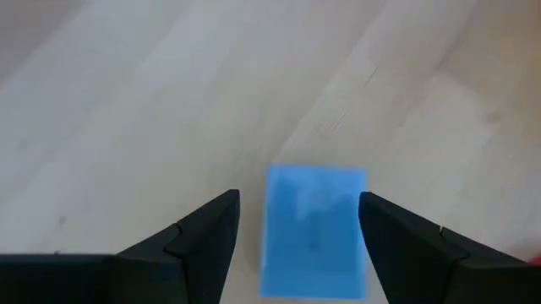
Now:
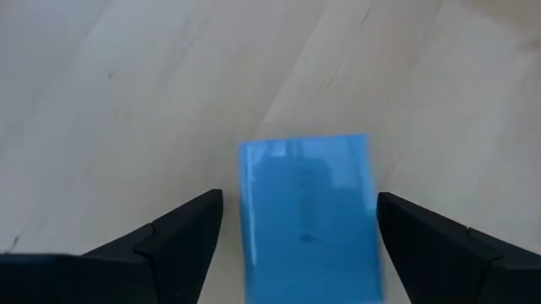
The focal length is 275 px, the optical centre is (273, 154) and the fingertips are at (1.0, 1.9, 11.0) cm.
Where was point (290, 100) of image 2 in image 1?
[304, 134]
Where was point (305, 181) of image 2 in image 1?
[312, 201]
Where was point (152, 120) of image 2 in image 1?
[190, 135]
